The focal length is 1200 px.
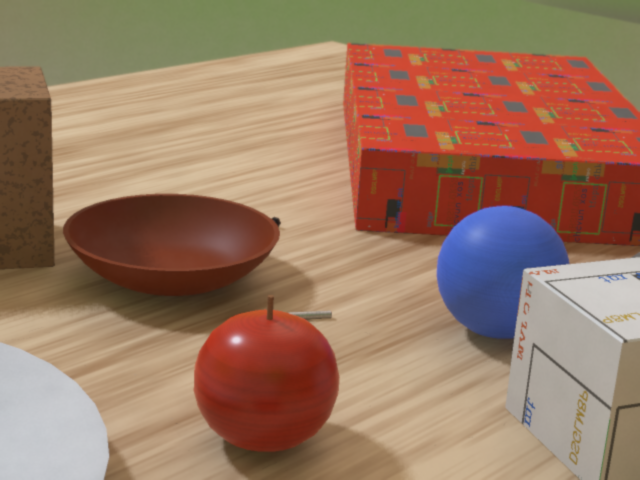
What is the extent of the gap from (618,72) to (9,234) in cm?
407.2

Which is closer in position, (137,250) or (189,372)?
(189,372)

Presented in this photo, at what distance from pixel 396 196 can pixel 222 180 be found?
5.57 inches

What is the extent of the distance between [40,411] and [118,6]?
15.595ft

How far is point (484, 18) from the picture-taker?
5328 mm

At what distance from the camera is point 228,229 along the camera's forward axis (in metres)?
0.691

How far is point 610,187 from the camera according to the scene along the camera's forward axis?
2.413 feet

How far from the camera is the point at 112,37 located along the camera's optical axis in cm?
449.2

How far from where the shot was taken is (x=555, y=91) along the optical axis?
893 mm

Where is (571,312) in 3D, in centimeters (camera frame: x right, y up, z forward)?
(10.2, -2.9, 48.7)

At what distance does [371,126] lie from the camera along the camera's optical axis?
2.534 ft

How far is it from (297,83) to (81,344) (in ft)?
1.817

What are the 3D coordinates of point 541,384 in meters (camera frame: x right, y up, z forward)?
(0.094, -0.062, 0.513)

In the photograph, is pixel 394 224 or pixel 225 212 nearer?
pixel 225 212

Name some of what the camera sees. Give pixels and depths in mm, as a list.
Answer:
- bowl (171, 242): 692 mm

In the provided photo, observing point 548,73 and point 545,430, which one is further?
point 548,73

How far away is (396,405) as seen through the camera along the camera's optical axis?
0.541 meters

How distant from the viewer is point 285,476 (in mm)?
481
